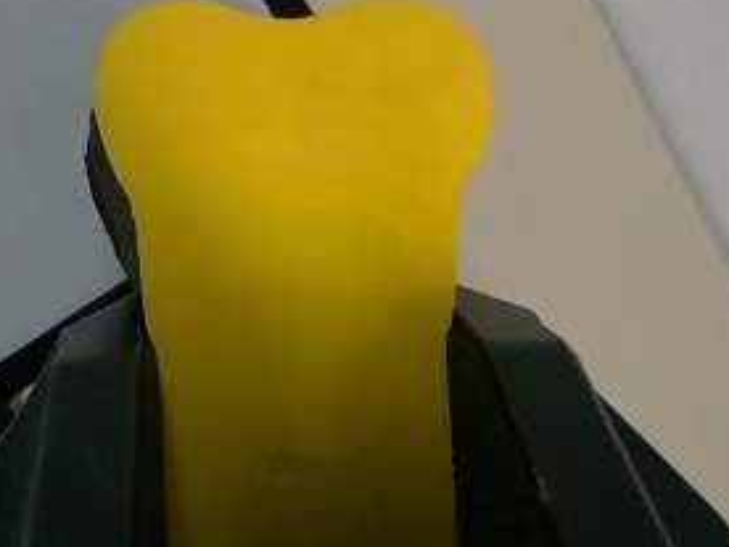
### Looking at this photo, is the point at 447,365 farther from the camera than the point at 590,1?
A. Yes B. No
B

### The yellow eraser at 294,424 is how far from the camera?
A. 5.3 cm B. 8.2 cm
B

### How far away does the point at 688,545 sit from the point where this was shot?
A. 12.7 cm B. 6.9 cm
B

